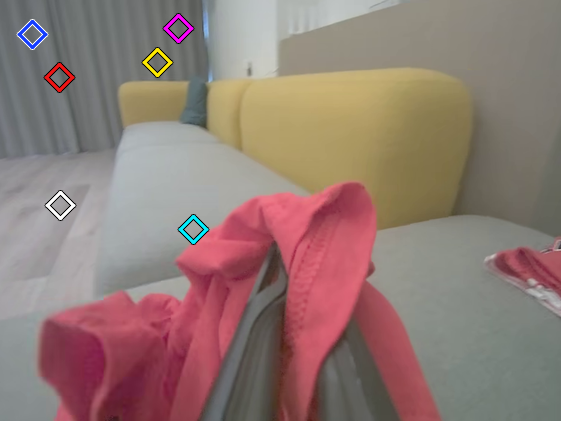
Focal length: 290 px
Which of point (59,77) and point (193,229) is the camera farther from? Point (59,77).
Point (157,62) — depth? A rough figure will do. About 11 feet.
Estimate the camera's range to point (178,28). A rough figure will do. About 11 feet.
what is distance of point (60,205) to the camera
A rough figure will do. About 6 feet.
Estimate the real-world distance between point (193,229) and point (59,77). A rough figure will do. About 11 feet.
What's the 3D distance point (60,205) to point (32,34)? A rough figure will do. About 7 feet.
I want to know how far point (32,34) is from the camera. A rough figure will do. About 9 feet.
